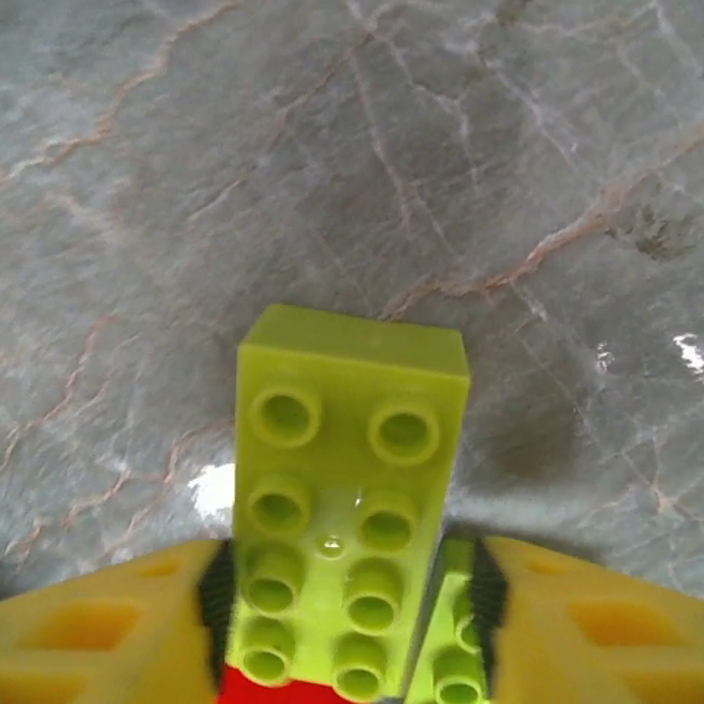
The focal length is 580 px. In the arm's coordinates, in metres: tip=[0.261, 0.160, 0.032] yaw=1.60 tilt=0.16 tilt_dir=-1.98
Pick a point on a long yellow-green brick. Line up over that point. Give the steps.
Long yellow-green brick: at (348, 440)
Going straight down, the gripper lands at: (353, 562)
Gap right in the picture ≈ 0.001 m
Gap up in the picture ≈ 0.026 m
Picture right, in the arm's axes = (cos(yaw), sin(yaw)) = (cos(1.60), sin(1.60)) = (-0.029, 1.000)
Picture up, in the arm's axes = (-sin(yaw), cos(yaw)) = (-1.000, -0.029)
Move = gap right · picture right + gap up · picture up = 0.001 · (-0.029, 1.000) + 0.026 · (-1.000, -0.029) = (-0.026, 0.000) m
New position = tip + move = (0.261, 0.160) + (-0.026, 0.000) = (0.235, 0.160) m
Distance to move = √((-0.026)² + 0.000²) = 0.026 m
Lined up before moving (within 0.02 m)? 0.026 ≥ 0.02, so no
